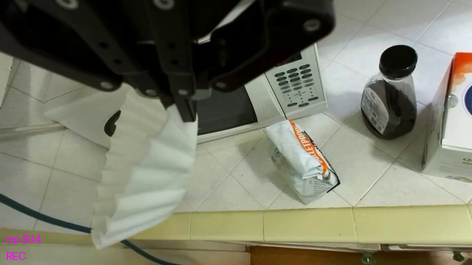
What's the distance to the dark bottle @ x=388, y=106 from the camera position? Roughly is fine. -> The depth is 394 mm.
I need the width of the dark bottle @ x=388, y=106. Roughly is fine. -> About 78 mm.
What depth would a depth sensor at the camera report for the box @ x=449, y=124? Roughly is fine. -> Roughly 333 mm.
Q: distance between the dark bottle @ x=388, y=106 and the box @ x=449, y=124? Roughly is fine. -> Just about 78 mm.
